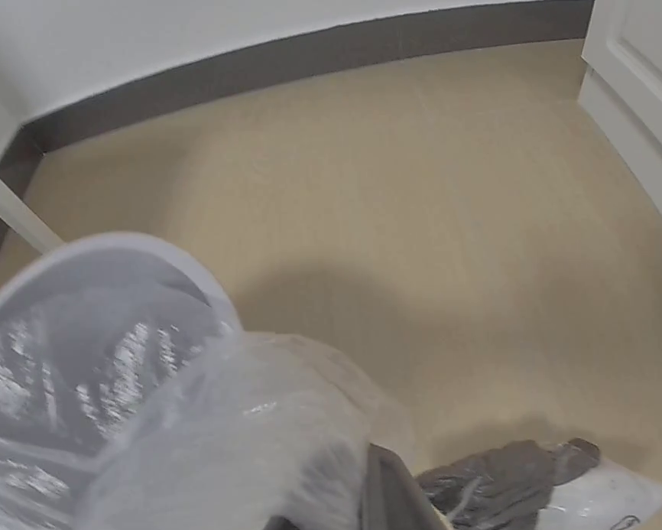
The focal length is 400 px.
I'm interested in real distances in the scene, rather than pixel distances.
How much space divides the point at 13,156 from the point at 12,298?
0.66 m

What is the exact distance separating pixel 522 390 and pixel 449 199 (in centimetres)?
25.8

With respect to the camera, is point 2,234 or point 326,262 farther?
point 2,234

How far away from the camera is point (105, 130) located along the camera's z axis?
29.01 inches

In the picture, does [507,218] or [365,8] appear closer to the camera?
[507,218]

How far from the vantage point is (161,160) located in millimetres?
658

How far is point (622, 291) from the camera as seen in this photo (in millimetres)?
391

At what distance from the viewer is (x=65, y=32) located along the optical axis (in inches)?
21.94

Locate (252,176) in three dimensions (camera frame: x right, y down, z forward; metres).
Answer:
(-0.121, -0.135, 0.590)

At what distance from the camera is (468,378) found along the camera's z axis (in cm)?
37.9

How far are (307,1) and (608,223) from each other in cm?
58.3

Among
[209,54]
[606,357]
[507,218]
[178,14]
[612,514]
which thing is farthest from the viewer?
[209,54]

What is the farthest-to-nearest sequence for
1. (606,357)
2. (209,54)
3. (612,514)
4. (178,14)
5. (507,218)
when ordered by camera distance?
(209,54)
(178,14)
(507,218)
(606,357)
(612,514)

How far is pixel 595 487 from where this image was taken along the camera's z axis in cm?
24.0

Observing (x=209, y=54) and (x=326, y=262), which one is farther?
(x=209, y=54)

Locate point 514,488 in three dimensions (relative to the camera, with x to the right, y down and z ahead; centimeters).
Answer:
(12.5, 15.6, 23.6)

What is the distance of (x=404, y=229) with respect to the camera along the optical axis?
1.609ft

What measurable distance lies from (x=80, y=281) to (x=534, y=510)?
0.34 m

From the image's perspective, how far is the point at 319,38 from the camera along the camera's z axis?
64.5cm

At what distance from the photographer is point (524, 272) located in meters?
0.43

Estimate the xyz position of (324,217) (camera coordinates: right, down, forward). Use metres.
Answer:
(-0.009, -0.063, 0.523)

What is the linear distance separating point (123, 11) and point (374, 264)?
59.8 centimetres

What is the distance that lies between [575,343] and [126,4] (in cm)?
82.0
